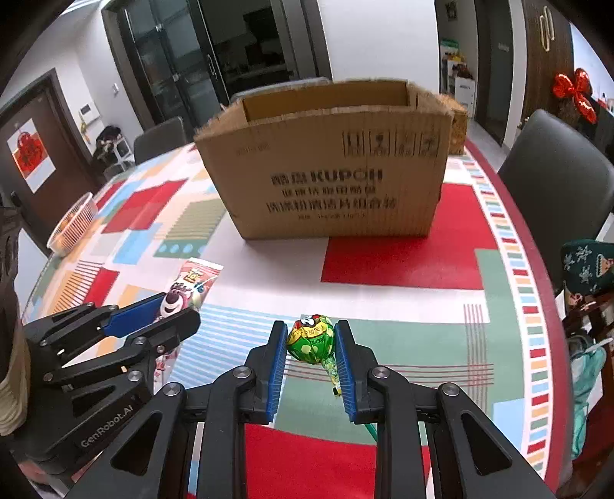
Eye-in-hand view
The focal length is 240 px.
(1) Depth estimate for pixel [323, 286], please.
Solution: 23.7 cm, roughly.
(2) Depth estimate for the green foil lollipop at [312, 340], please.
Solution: 10.6 cm, roughly.
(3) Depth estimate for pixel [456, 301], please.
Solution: 19.7 cm, roughly.
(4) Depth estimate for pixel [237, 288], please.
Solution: 25.4 cm, roughly.
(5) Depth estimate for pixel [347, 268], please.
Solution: 24.6 cm, roughly.
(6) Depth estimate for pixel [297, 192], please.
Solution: 22.3 cm, roughly.
